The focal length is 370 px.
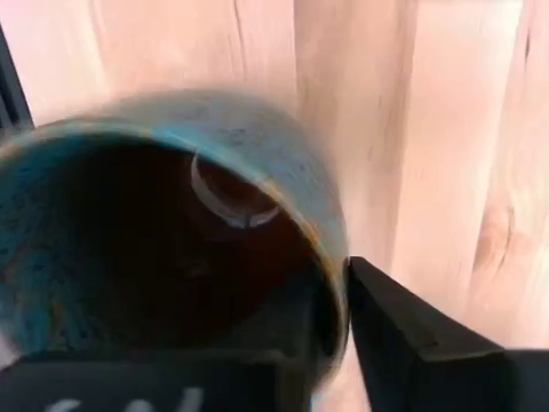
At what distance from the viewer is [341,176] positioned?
0.183 m

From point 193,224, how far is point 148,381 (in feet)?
0.440

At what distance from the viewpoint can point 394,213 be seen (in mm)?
185

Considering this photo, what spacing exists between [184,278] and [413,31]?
138mm

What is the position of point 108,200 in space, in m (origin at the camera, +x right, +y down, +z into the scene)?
(-0.059, -0.002, 0.136)

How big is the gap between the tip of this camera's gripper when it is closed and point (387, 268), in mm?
102

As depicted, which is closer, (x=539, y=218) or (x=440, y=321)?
(x=440, y=321)

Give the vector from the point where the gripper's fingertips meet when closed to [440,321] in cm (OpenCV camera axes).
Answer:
(1.2, 0.2, -4.2)

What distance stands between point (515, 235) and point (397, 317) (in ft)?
0.470

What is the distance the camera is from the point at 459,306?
19.9cm

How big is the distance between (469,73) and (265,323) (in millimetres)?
141

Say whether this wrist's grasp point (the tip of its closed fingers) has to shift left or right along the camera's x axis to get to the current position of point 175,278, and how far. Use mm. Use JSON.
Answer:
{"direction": "left", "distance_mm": 57}

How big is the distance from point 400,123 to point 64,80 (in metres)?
0.169

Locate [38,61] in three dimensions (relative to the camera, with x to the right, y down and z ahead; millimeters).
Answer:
(-119, -73, 196)

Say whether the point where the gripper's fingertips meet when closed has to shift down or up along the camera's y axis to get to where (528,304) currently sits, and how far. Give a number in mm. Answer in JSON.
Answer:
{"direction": "down", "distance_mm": 34}

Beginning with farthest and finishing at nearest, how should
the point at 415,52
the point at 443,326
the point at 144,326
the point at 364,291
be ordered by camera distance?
the point at 415,52, the point at 144,326, the point at 364,291, the point at 443,326

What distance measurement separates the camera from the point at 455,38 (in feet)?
0.481

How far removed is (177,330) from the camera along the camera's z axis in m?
0.132

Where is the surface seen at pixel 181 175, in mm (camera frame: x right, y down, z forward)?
(-41, -13, 167)

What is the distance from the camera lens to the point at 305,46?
16.2cm

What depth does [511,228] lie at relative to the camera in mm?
174

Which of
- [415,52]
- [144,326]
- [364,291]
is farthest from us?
[415,52]

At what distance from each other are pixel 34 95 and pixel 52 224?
0.127m

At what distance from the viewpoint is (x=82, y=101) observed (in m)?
0.200

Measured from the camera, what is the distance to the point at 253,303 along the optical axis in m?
0.143

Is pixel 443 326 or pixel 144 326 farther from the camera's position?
pixel 144 326

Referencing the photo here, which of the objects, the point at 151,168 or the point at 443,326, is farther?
the point at 151,168
